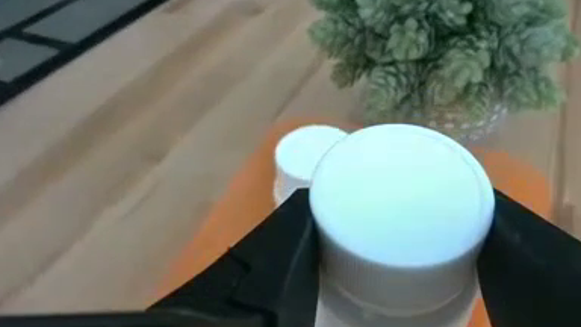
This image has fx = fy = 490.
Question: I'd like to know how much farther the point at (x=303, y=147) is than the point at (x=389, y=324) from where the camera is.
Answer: Roughly 5 in.

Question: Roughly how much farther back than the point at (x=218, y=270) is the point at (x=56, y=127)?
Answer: Roughly 11 in.

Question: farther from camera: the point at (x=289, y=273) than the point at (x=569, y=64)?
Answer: Nope.

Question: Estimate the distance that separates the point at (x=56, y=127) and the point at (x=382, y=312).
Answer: Roughly 13 in.

